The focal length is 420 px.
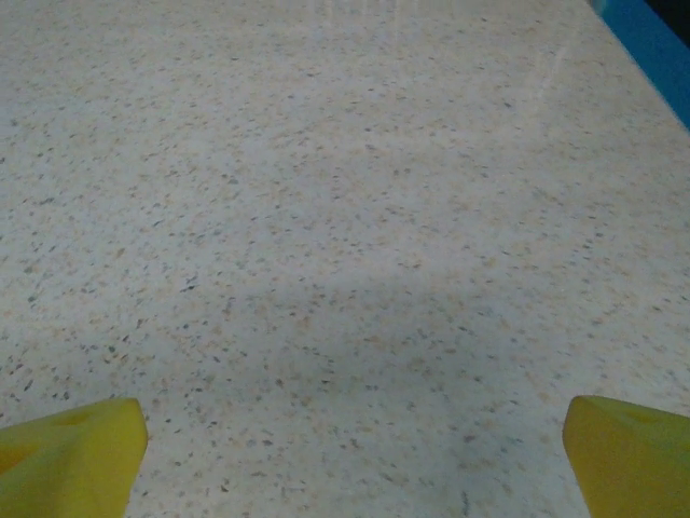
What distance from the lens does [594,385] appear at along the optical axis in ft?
0.606

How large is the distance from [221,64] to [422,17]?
0.541 ft

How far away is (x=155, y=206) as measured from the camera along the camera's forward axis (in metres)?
0.230

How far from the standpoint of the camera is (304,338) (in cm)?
19.2

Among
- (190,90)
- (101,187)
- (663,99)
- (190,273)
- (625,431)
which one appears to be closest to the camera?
(625,431)

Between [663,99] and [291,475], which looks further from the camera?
[663,99]

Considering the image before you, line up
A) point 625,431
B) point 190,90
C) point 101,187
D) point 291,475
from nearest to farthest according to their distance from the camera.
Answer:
point 625,431 < point 291,475 < point 101,187 < point 190,90

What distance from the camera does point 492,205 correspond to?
23.7 cm

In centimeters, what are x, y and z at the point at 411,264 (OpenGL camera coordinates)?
(3.3, -0.1, -21.5)

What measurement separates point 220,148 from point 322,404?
0.164 metres

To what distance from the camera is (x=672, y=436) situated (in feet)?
0.233

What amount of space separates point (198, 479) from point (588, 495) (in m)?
0.135

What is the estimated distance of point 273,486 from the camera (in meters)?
0.160

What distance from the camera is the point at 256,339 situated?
0.191 m

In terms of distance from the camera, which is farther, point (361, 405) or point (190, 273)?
point (190, 273)

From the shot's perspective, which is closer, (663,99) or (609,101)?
(609,101)

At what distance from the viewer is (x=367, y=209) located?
23.3 cm

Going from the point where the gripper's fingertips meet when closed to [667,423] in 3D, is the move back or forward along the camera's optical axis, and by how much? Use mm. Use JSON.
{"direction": "back", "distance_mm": 18}

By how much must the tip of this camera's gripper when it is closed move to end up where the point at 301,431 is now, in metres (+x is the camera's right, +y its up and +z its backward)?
(-0.020, -0.034, -0.078)

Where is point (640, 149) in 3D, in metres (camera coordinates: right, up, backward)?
(0.187, 0.072, -0.265)

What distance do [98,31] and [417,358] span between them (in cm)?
33.4

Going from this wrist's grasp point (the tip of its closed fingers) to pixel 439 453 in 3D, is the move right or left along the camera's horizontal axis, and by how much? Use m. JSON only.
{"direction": "right", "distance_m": 0.036}

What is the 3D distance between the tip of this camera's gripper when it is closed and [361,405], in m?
0.088

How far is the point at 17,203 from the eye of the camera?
22.8 cm

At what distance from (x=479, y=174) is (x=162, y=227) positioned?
181 mm

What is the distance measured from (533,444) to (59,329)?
213 millimetres

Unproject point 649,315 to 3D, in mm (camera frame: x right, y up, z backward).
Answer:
(148, -25, -203)
